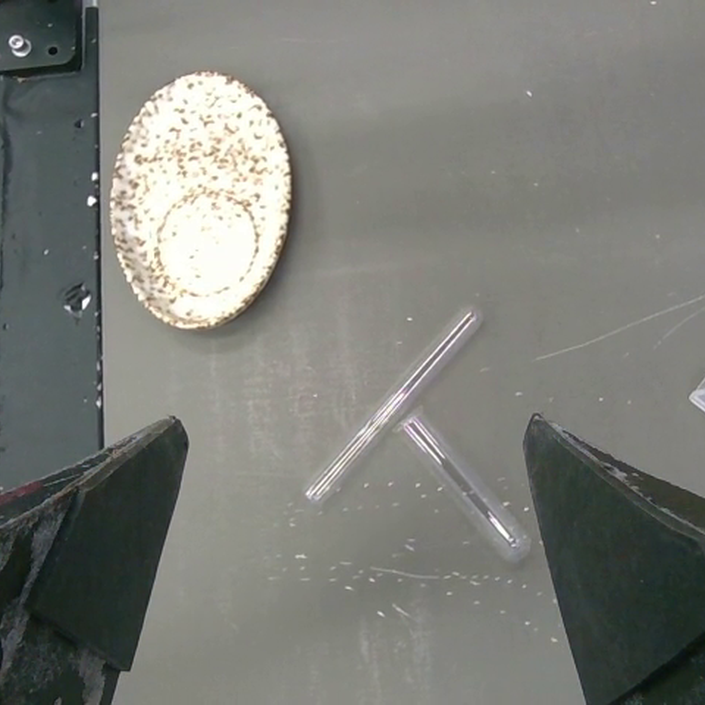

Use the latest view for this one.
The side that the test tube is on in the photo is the right.
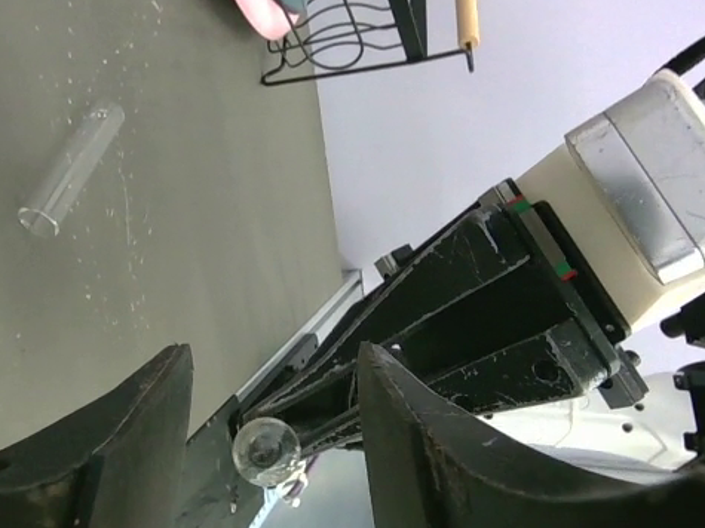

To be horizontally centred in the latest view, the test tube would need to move right.
